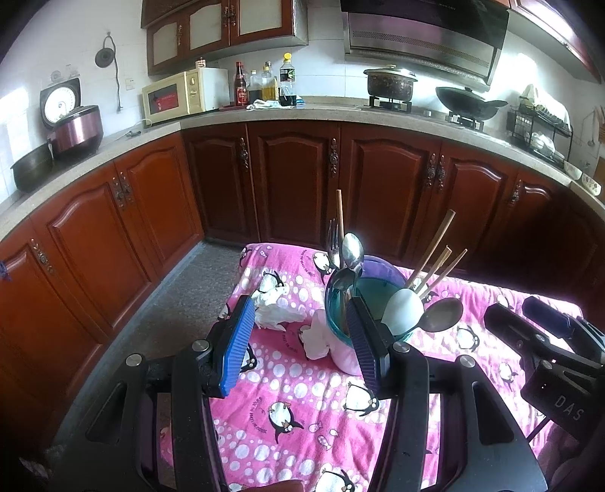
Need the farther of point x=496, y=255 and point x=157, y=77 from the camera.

point x=157, y=77

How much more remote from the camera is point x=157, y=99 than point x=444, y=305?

84.4 cm

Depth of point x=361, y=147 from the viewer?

82.8 cm

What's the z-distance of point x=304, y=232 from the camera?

116.8 cm

